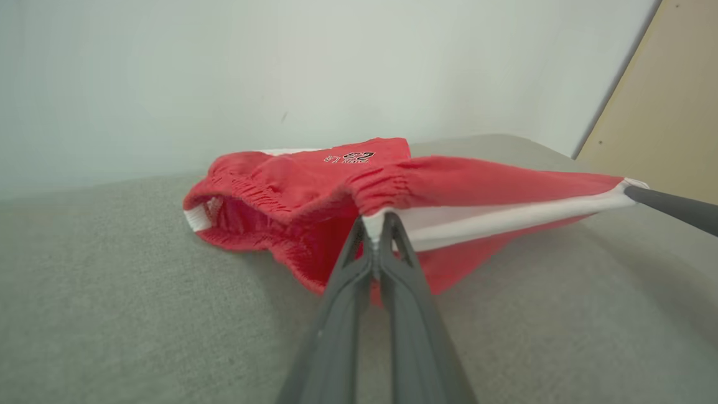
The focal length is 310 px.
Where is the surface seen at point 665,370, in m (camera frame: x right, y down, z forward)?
(0.214, 0.117, 0.187)

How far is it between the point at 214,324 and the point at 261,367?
40 millimetres

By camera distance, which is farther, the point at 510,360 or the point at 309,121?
the point at 309,121

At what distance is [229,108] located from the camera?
45.6 centimetres

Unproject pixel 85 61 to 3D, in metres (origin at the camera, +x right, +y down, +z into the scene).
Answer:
(-0.311, -0.160, 0.350)

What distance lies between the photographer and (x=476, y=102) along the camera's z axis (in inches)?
28.93

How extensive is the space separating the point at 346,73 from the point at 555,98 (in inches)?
29.05

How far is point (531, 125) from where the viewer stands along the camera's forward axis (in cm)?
91.1

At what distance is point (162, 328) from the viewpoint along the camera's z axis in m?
0.17

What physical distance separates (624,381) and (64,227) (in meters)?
0.41

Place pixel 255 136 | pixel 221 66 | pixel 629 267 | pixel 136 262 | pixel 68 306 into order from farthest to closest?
pixel 255 136
pixel 221 66
pixel 629 267
pixel 136 262
pixel 68 306

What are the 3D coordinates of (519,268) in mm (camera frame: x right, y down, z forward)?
(141, 58, 256)

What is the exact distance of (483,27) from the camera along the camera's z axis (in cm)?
63.4

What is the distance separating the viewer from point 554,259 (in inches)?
10.79

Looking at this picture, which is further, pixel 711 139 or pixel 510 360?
pixel 711 139

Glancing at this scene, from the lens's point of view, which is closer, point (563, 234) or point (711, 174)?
point (563, 234)

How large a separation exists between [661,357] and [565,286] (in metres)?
0.08

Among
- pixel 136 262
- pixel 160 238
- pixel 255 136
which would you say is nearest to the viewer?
pixel 136 262

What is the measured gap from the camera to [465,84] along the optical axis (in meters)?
0.69

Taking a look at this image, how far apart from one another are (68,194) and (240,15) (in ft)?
0.96

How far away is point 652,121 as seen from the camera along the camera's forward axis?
882 mm

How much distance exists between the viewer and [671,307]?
9.55 inches

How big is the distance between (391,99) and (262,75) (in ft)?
0.82
